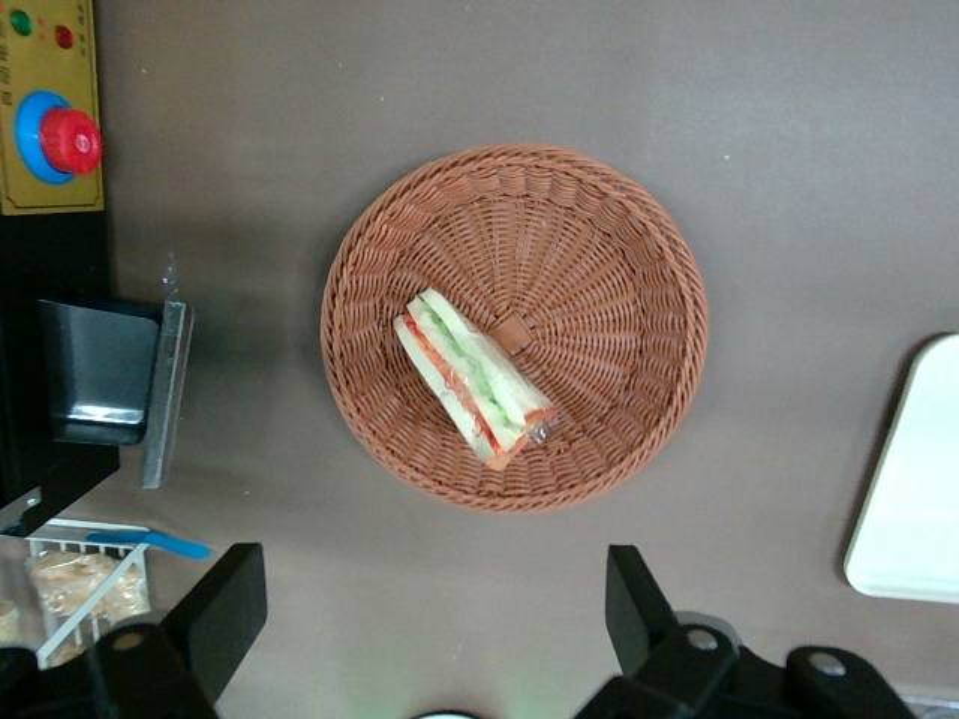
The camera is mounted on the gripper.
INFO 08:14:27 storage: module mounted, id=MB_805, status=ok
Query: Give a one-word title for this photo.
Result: Lunch
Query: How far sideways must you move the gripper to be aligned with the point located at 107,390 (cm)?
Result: Roughly 27.9 cm left.
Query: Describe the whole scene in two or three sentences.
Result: A wrapped sandwich with green and orange-red fillings lies in a round woven basket on a plain grey surface. To the left are a black machine with a yellow panel and a red button, and a white wire basket holding items in clear wrapping. Black gripper parts show along the bottom, and part of a white rounded-corner object is visible on the right.
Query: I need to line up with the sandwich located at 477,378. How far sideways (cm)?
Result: 0.9 cm right, more or less.
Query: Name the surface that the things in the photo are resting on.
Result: A plain grey tabletop
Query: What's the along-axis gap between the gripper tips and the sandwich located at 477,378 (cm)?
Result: Around 25.7 cm forward.
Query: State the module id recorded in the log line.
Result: The module id is MB_805.
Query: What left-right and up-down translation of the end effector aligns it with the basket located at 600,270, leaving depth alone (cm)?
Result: 10.7 cm right and 7.8 cm up in the gripper's frame.
